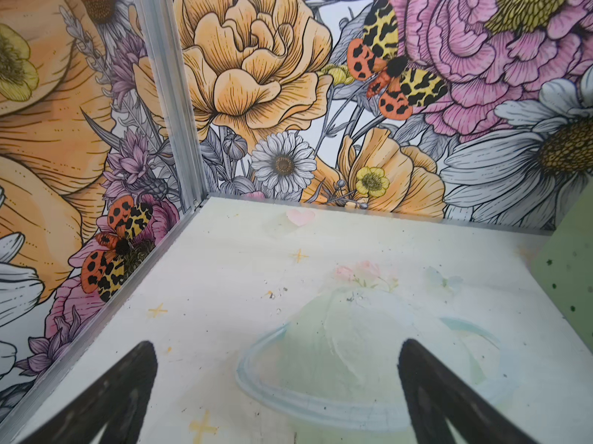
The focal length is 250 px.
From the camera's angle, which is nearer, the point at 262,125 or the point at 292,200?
the point at 262,125

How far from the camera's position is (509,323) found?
0.992 ft

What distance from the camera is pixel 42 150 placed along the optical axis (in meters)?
0.243

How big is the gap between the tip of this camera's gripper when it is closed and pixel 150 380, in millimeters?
47

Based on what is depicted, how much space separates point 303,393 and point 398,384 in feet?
0.294

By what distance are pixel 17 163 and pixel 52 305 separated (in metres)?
0.153

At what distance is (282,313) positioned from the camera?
299 millimetres

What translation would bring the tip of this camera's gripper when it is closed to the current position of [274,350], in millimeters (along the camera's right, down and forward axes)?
(-17, 78, 169)

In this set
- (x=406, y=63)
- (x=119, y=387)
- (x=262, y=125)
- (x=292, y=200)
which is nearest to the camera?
(x=119, y=387)

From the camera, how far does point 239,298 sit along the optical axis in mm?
313

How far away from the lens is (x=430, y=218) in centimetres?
48.0

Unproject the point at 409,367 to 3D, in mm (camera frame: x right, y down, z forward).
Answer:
(41, 50, 96)

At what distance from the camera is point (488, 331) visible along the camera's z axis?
11.56 inches

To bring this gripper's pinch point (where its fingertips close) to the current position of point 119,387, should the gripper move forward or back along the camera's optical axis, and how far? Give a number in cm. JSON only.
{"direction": "back", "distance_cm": 2.5}

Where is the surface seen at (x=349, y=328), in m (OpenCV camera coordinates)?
(0.058, 0.111, 0.289)

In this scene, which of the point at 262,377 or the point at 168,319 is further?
the point at 168,319

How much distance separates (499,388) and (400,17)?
414mm

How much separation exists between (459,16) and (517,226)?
1.120 feet

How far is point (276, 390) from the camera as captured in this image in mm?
237

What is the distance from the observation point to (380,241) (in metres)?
0.406

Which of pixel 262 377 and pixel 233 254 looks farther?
pixel 233 254

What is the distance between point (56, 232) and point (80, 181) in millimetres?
63

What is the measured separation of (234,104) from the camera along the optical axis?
0.436 metres

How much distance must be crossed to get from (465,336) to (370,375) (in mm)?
119

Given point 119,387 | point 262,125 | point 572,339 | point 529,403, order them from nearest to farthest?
point 119,387
point 529,403
point 572,339
point 262,125

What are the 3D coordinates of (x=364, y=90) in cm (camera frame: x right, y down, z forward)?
(10.4, -19.2, 39.3)

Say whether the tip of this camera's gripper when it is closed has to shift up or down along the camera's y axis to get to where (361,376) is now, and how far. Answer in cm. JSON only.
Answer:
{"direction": "down", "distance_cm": 9.1}
